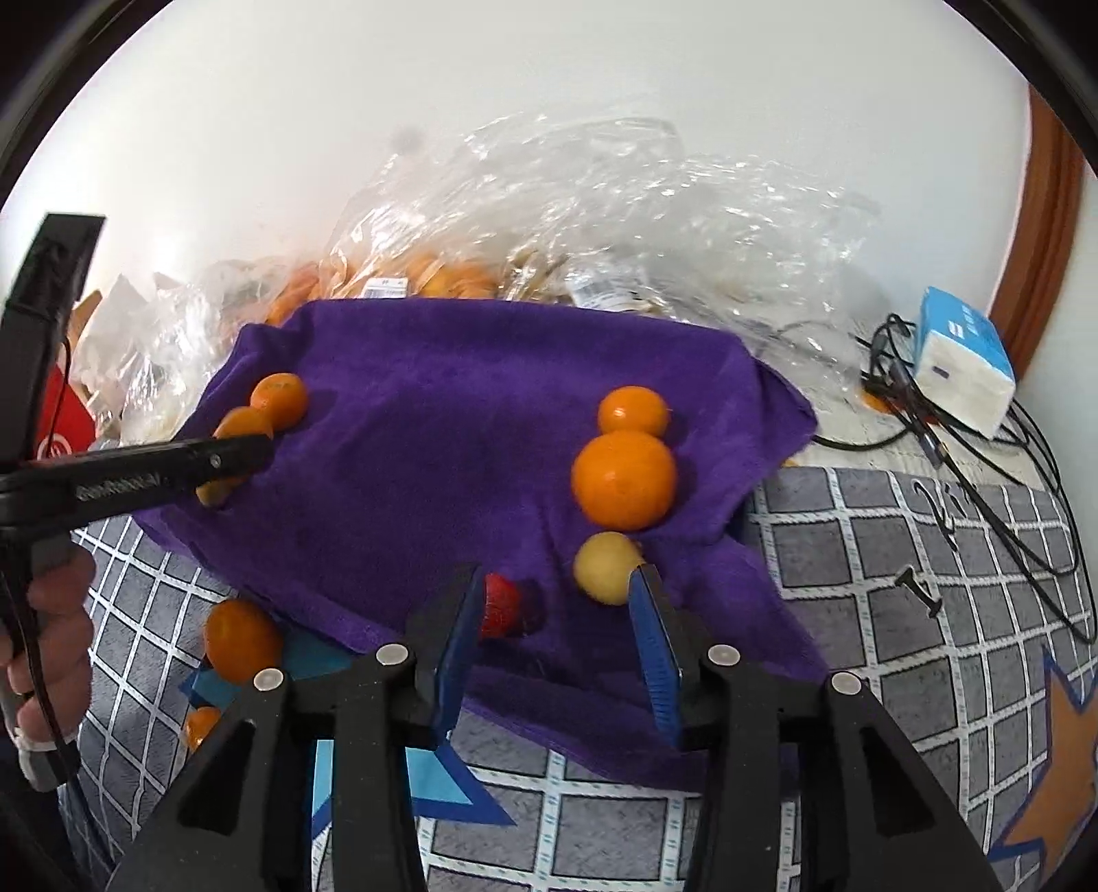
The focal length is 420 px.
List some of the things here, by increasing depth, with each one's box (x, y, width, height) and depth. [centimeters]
1. orange fruit: [203, 599, 80, 86]; 12.6 cm
2. orange fruit: [571, 430, 106, 102]; 15.6 cm
3. orange fruit: [598, 386, 72, 52]; 19.1 cm
4. purple cloth: [139, 298, 686, 491]; 22.1 cm
5. orange fruit: [249, 373, 59, 59]; 22.1 cm
6. clear plastic bag: [318, 115, 558, 277]; 26.8 cm

